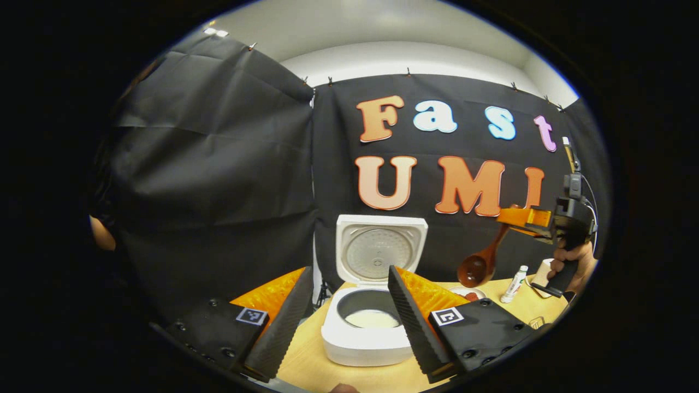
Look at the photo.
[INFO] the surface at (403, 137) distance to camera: 82.8 centimetres
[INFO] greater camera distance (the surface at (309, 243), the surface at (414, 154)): the surface at (309, 243)
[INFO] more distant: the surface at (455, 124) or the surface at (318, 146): the surface at (318, 146)
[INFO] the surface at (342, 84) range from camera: 97.2 centimetres
